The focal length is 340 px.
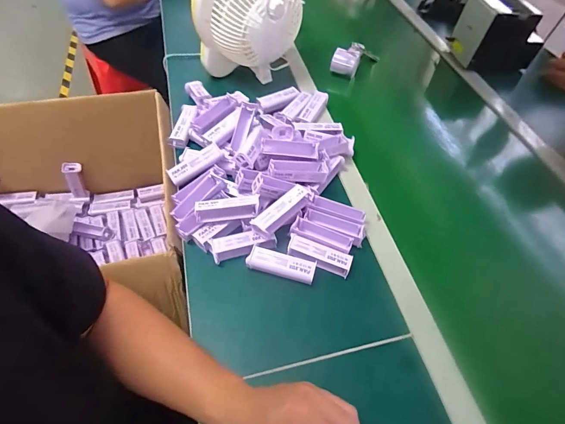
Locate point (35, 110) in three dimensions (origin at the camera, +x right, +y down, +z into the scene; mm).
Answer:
(-527, -216, 722)

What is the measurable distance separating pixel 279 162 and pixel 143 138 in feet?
1.351

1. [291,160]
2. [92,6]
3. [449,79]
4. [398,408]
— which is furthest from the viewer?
[92,6]

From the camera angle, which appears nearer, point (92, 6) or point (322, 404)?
point (322, 404)

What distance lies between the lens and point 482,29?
2.730ft

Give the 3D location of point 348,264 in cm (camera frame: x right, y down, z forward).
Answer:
(10.1, 7.9, 51.3)

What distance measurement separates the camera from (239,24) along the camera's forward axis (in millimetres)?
662

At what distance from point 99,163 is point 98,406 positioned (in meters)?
0.570

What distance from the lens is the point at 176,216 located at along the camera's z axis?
0.546 meters

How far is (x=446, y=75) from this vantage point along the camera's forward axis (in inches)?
38.61

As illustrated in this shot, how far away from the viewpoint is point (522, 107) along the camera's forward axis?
36.99 inches

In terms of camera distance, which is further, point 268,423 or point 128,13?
point 128,13

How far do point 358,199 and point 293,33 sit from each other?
42.0 centimetres

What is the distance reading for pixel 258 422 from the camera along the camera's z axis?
1.036ft

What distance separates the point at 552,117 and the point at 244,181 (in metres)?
0.832

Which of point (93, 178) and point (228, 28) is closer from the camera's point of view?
point (228, 28)

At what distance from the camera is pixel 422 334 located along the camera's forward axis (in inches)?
19.16

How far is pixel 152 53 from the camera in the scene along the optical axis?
1.232 m

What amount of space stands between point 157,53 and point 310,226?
1.027 m

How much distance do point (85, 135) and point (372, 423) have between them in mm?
803

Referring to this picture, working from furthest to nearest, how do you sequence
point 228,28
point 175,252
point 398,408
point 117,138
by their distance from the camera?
point 117,138 > point 228,28 > point 175,252 > point 398,408

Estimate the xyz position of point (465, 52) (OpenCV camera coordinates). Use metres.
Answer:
(0.479, -0.419, 0.890)

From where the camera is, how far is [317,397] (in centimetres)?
32.4
